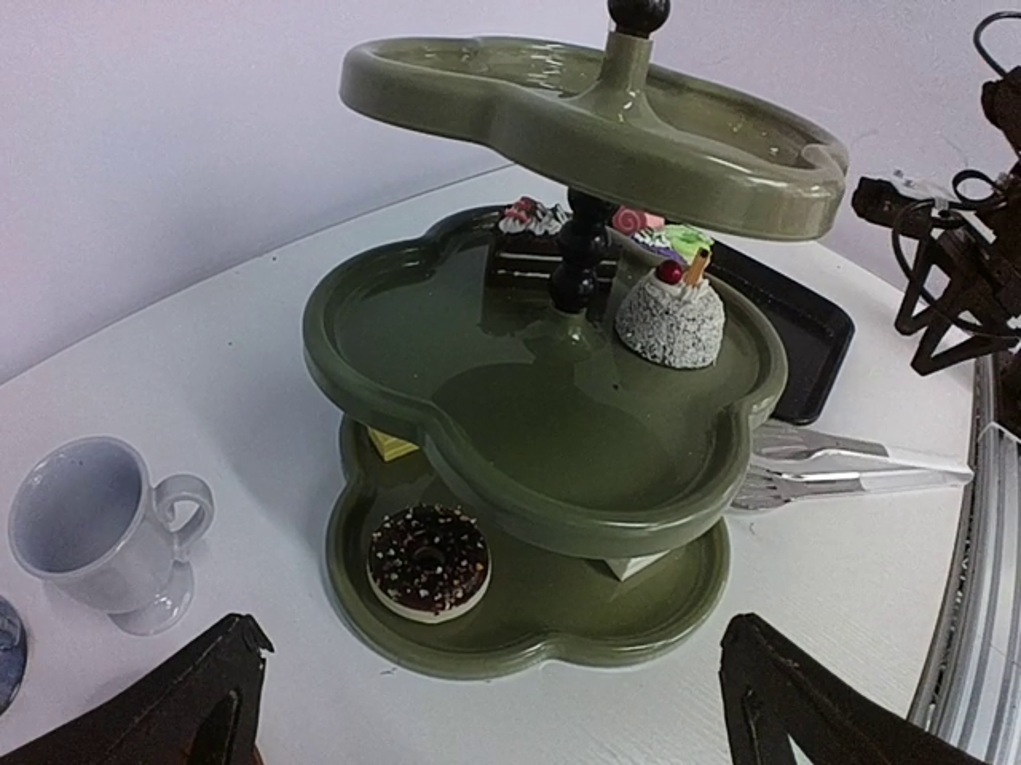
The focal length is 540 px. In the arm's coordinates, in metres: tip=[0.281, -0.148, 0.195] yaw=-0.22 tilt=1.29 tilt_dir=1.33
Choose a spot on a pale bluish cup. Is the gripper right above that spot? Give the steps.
Pale bluish cup: pixel (90, 529)
Spot straight below the gripper: below the image
Error right in the image ≈ -0.225 m
Error up in the image ≈ 0.088 m
Image right, in the arm's axes = (cos(yaw), sin(yaw)) = (cos(-0.22), sin(-0.22)) = (0.976, -0.218)
Image up, in the arm's axes = (-sin(yaw), cos(yaw)) = (0.218, 0.976)
Move = error right * image right + error up * image up = -0.225 * (0.976, -0.218) + 0.088 * (0.218, 0.976) = (-0.200, 0.135) m
Goal = tip + move = (0.281, -0.148) + (-0.200, 0.135) = (0.081, -0.013) m
Length of the move = sqrt((-0.200)^2 + 0.135^2) = 0.241 m
Lined up (within 0.02 m)? 0.241 >= 0.02, so no
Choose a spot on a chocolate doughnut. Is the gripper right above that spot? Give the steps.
Chocolate doughnut: pixel (431, 569)
Spot straight below the gripper: below the image
Error right in the image ≈ -0.024 m
Error up in the image ≈ 0.103 m
Image right, in the arm's axes = (cos(yaw), sin(yaw)) = (cos(-0.22), sin(-0.22)) = (0.976, -0.218)
Image up, in the arm's axes = (-sin(yaw), cos(yaw)) = (0.218, 0.976)
Move = error right * image right + error up * image up = -0.024 * (0.976, -0.218) + 0.103 * (0.218, 0.976) = (-0.001, 0.106) m
Goal = tip + move = (0.281, -0.148) + (-0.001, 0.106) = (0.280, -0.042) m
Length of the move = sqrt((-0.001)^2 + 0.106^2) = 0.106 m
Lined up (within 0.02 m)? 0.106 >= 0.02, so no
